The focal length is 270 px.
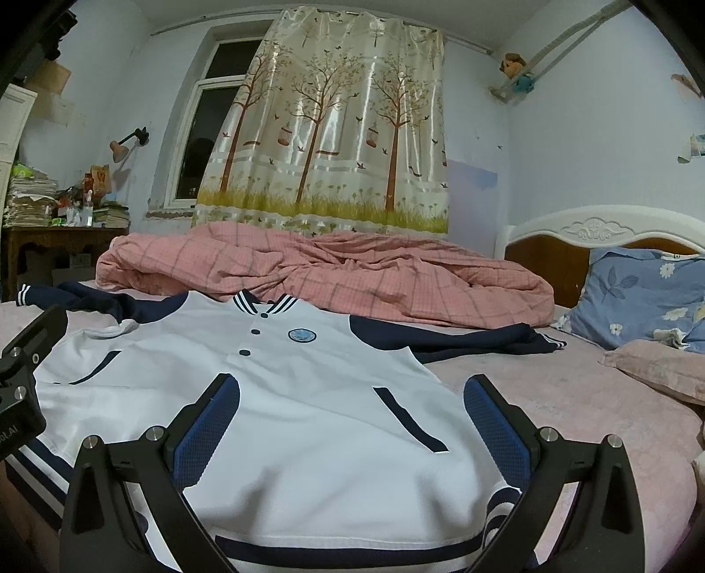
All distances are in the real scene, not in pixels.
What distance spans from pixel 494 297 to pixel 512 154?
4.197 ft

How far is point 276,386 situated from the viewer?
0.310 m

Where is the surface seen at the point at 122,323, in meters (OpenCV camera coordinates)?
(-0.419, 0.046, 0.362)

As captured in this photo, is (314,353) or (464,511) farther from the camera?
(314,353)

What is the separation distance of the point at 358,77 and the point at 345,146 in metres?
0.471

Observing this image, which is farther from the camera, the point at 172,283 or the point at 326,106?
the point at 326,106

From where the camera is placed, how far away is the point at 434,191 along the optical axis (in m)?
1.342

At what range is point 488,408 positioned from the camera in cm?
8.7

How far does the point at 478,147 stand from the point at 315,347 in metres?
1.665

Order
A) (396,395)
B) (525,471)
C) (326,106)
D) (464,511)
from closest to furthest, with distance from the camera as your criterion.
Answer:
(525,471) → (464,511) → (396,395) → (326,106)

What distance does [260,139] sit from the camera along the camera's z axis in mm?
1144

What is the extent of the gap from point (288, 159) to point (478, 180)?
113.7cm

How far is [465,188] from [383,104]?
0.691 meters

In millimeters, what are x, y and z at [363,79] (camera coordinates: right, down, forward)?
(66, -1211, 1140)

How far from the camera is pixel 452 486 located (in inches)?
6.47

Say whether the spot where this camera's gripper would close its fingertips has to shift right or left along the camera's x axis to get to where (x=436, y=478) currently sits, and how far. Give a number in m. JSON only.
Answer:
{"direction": "right", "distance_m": 0.067}

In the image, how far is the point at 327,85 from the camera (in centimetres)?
126.2

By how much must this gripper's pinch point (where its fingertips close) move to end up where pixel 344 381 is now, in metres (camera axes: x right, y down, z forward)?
(-0.011, 0.078, 0.229)

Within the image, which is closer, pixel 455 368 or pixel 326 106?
pixel 455 368

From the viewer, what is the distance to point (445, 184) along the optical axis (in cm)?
135.5

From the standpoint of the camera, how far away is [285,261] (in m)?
0.869

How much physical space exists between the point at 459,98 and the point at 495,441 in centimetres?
200.0

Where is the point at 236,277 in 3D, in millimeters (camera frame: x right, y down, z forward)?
(-339, -59, 752)

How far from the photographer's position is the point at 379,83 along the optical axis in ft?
3.802

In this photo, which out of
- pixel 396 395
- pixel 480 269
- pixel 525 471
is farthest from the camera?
pixel 480 269

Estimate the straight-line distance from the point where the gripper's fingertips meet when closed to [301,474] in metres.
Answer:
0.110

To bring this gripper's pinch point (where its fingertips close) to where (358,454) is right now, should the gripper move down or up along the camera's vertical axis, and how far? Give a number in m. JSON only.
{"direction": "down", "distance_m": 0.092}
